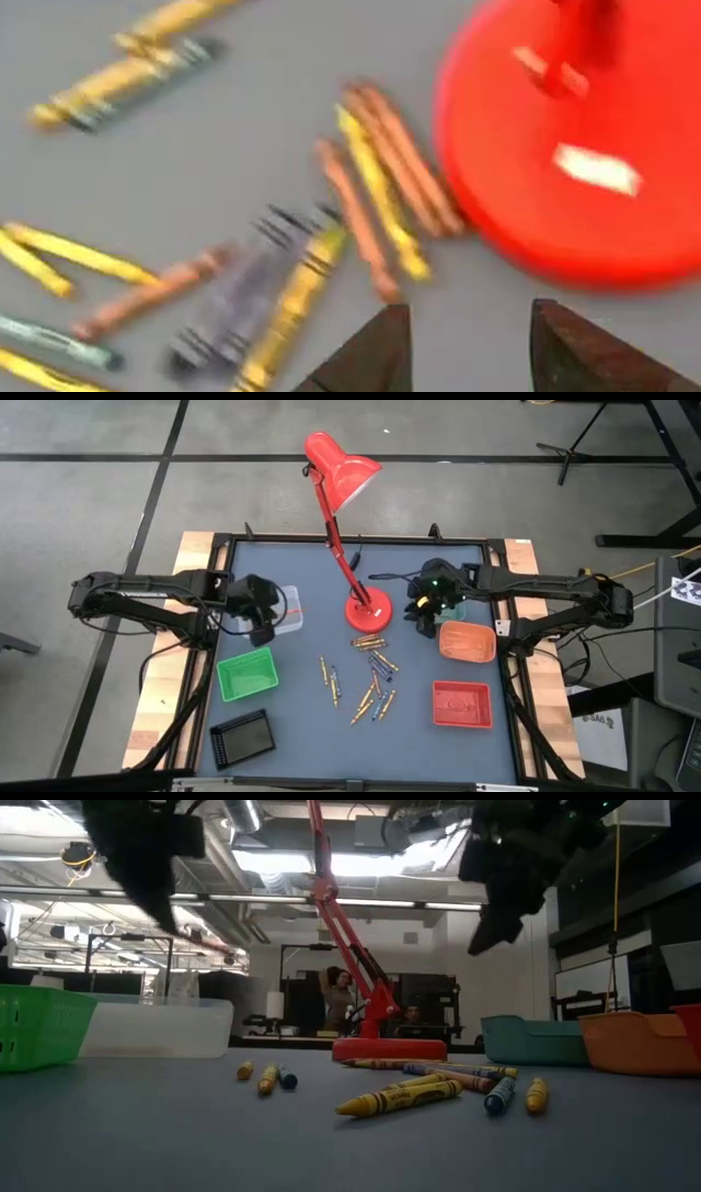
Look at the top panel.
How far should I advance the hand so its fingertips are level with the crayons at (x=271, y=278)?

145 mm

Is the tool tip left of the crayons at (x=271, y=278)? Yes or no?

no

